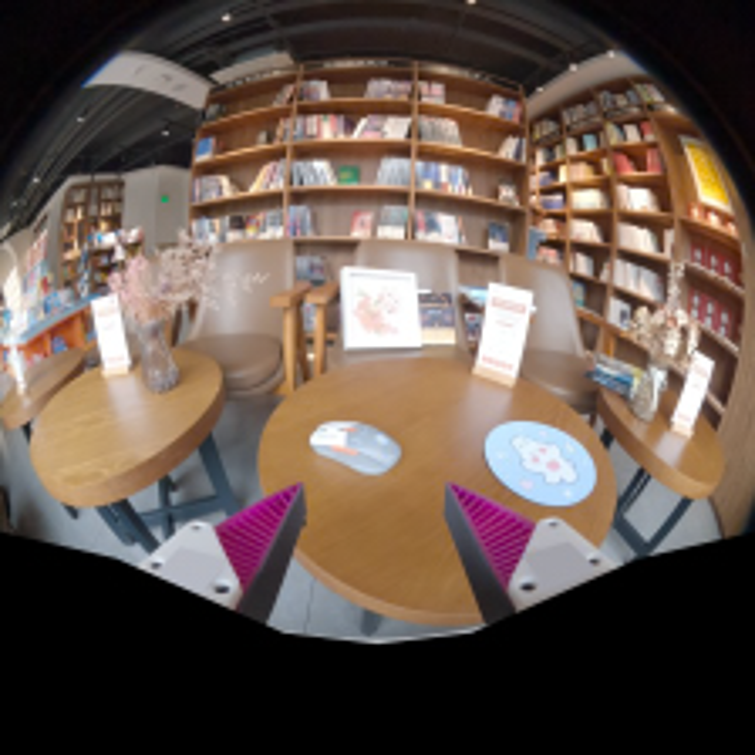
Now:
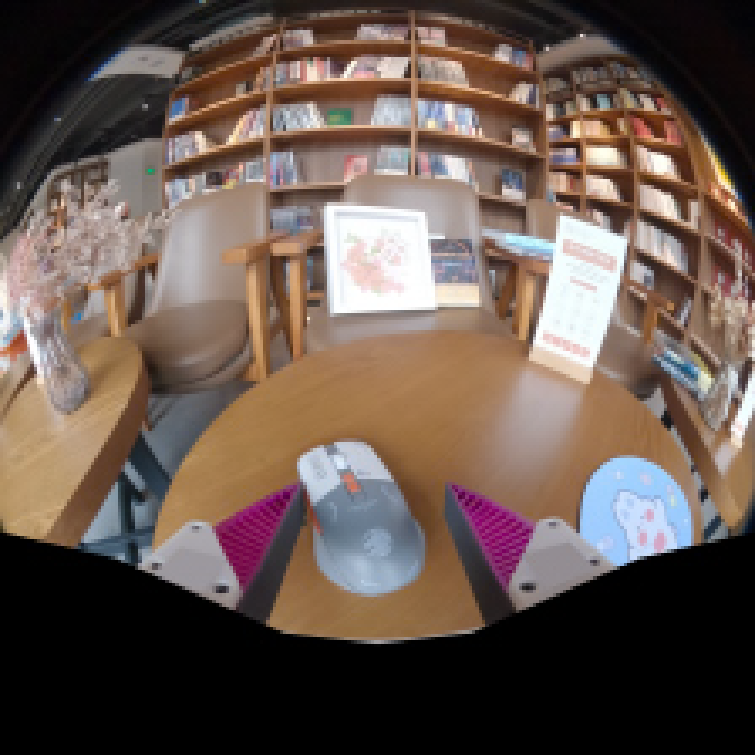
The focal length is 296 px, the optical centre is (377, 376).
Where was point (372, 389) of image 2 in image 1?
[375, 384]
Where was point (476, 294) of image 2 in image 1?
[453, 336]
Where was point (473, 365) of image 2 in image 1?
[435, 375]
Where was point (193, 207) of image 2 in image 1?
[232, 252]
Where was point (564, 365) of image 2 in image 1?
[497, 376]
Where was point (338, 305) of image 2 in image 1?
[350, 342]
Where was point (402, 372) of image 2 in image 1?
[392, 377]
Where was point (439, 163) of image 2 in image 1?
[433, 220]
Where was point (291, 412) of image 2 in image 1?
[332, 392]
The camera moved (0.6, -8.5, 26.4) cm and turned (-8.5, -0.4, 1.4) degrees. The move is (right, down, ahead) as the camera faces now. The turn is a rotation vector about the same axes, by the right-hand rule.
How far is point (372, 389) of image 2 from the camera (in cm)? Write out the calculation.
Same point in image 1: (375, 384)
Lens distortion: small
Without the rotation = (375, 384) rotated by (8.5, 0.4, -1.4) degrees = (377, 340)
Parallax in y = 340 - 389 = -49 px
Pixels from centre = 340 - 376 = -36 px
Depth = (focal length * move down - pixels from centre * move ahead) / parallax = (296 * (-8.5) - (-36) * 26.4) / (-49) = (-2516 - (-950.4)) / (-49) = -1565.6 / (-49) = 32.0 cm
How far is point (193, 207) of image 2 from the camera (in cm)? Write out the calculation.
Same point in image 1: (232, 252)
Lens distortion: too large to triangulate
Depth by eye: about 77.8 cm
